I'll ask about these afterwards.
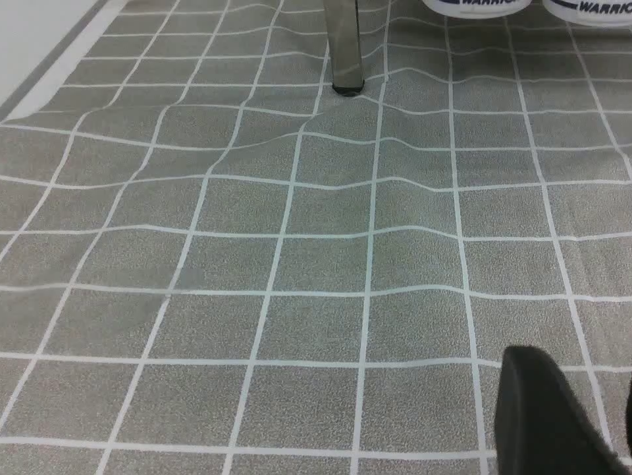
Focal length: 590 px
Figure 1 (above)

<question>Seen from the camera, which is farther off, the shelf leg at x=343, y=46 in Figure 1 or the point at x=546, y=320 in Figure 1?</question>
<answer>The shelf leg at x=343, y=46 in Figure 1.</answer>
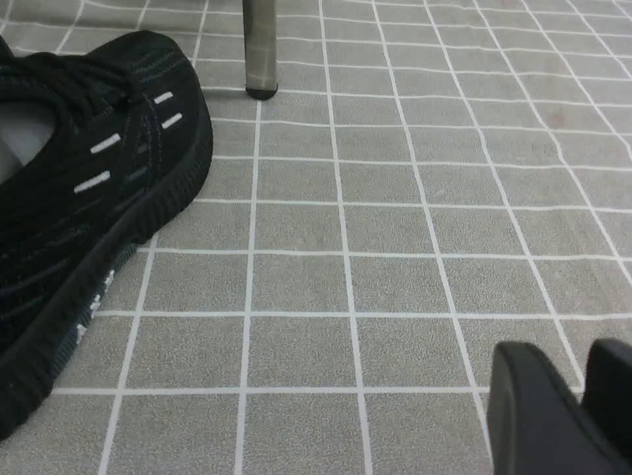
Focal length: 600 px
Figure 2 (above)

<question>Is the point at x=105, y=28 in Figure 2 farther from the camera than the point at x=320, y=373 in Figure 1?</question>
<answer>Yep.</answer>
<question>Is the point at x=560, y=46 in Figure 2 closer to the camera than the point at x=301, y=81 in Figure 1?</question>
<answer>Nope.</answer>
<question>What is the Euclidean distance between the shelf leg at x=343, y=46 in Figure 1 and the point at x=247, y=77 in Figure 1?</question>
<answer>3.1 inches.</answer>
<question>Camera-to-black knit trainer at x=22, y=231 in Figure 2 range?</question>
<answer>10.0 inches.</answer>
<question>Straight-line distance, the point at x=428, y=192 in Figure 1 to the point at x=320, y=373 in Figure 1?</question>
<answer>5.0 inches.</answer>
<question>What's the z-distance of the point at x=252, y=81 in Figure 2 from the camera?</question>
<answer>16.8 inches.</answer>
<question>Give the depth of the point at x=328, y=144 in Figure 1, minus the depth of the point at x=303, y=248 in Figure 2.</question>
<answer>1.9 inches.</answer>
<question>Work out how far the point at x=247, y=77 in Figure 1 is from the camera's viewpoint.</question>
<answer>17.4 inches.</answer>
